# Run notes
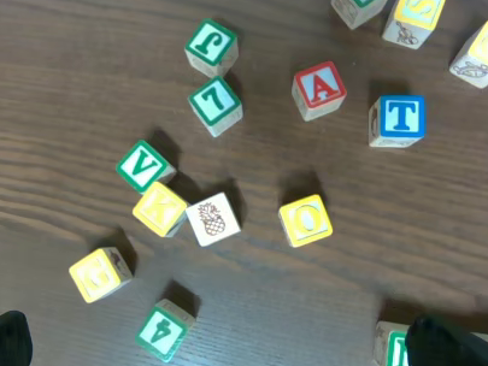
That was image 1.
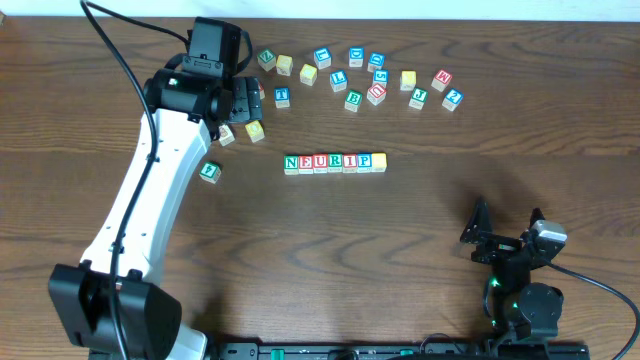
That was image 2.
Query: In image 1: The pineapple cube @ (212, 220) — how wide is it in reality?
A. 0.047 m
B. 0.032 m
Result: B. 0.032 m
